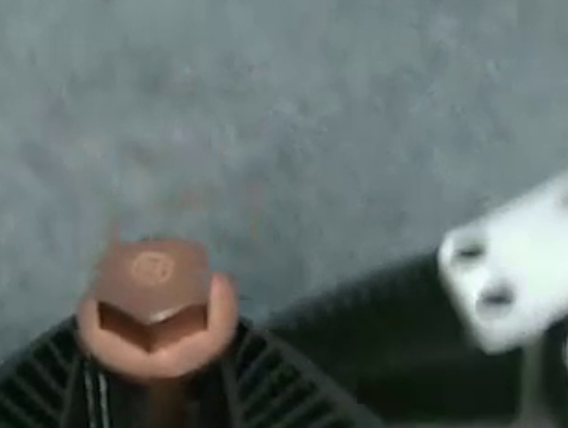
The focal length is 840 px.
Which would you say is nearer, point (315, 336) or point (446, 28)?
point (315, 336)

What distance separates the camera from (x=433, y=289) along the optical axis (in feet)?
0.42

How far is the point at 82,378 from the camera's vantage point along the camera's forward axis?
0.11 metres

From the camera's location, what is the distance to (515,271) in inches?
4.84

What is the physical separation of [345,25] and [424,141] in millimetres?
64

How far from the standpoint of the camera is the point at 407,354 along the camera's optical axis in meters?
0.12

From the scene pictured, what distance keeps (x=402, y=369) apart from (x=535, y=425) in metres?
0.02

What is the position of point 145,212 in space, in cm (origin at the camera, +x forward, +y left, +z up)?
(27.7, 4.6, 0.0)

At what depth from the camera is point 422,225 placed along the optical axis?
13.51 inches

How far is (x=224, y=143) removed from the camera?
0.31 m

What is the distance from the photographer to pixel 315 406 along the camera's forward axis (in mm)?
102

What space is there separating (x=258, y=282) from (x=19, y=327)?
8.5cm

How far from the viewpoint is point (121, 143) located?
0.932ft

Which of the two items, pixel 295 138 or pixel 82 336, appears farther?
pixel 295 138

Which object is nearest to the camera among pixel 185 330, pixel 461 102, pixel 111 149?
pixel 185 330

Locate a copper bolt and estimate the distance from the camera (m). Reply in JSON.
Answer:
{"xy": [156, 302], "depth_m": 0.112}

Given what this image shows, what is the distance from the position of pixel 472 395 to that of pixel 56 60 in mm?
206

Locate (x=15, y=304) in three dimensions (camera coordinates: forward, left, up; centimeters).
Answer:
(23.9, 7.8, -2.7)
